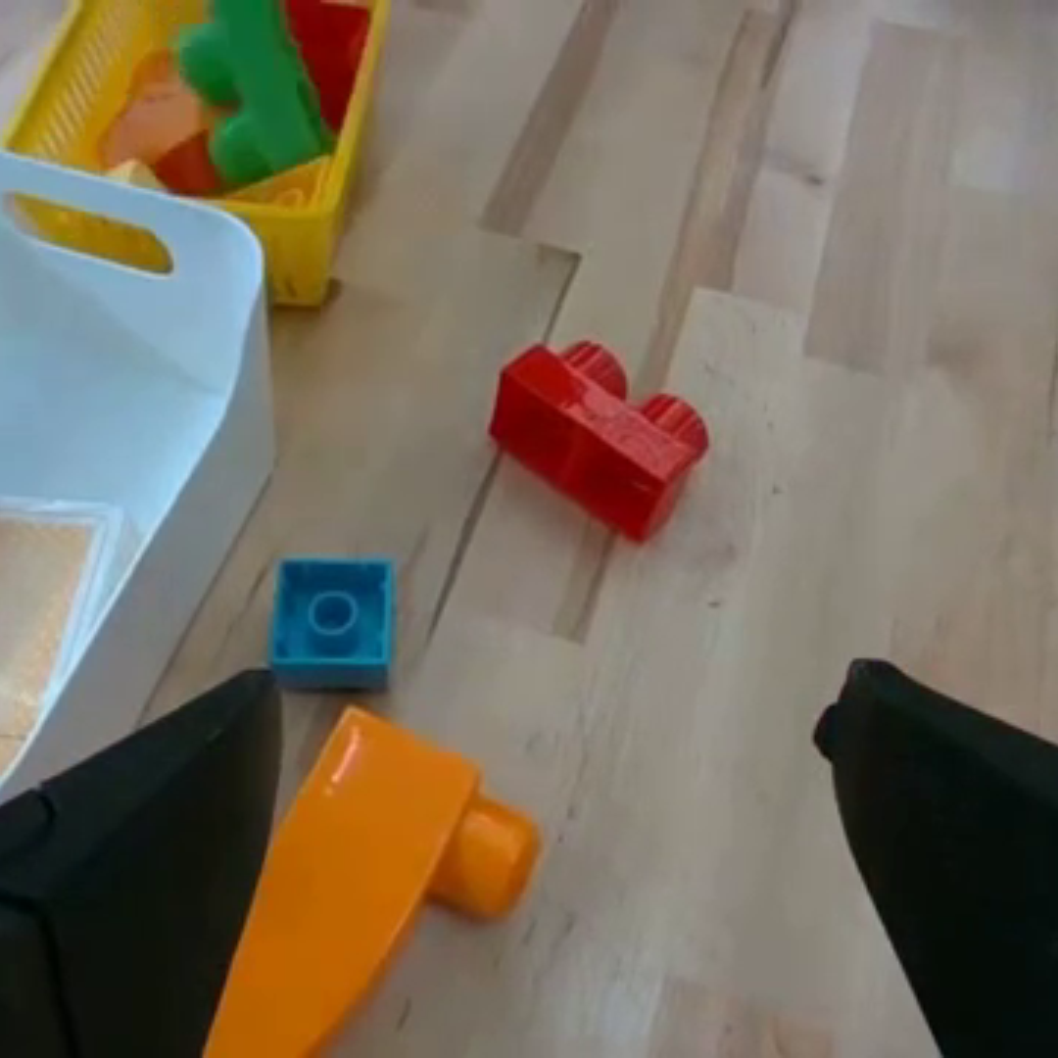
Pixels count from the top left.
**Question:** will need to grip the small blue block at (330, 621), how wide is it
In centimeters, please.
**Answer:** 3.3 centimeters

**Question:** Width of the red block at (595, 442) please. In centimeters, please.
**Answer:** 4.2 centimeters

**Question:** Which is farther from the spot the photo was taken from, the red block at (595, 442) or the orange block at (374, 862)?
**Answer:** the red block

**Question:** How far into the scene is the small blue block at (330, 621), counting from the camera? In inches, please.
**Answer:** 10.5 inches

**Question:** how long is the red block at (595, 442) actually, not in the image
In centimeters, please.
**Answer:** 6.5 centimeters

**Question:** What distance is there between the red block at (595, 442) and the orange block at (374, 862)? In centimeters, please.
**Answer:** 13.5 centimeters

